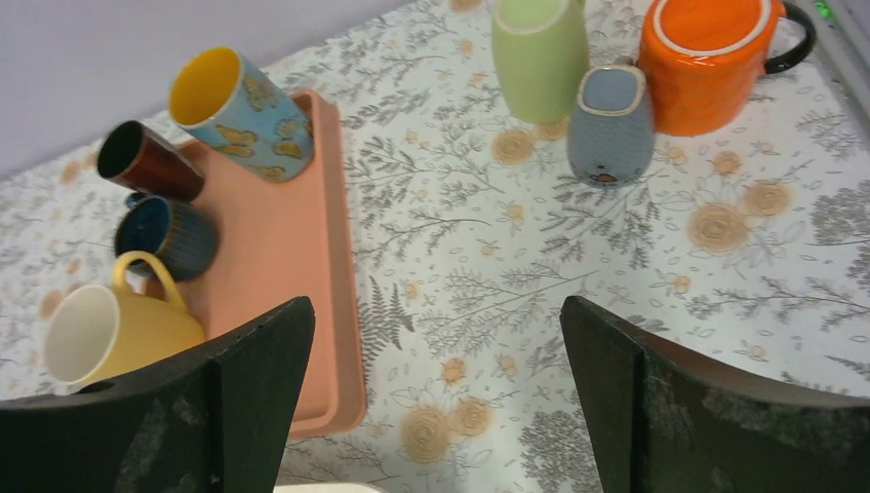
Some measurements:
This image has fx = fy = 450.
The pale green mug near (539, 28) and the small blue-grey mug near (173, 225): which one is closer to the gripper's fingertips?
The pale green mug
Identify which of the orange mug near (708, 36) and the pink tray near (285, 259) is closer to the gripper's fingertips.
The orange mug
